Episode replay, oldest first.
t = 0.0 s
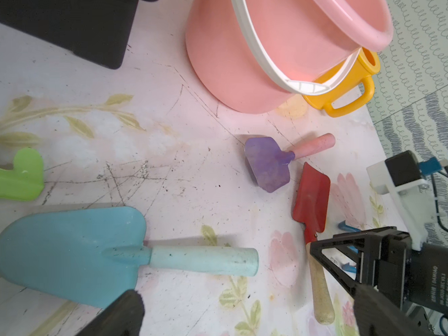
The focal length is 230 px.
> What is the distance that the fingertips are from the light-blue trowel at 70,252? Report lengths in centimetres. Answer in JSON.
{"estimate_cm": 15.1}
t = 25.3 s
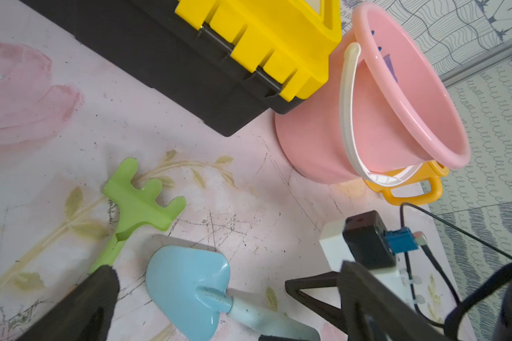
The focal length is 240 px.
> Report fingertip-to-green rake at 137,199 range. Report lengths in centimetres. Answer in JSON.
{"estimate_cm": 15.6}
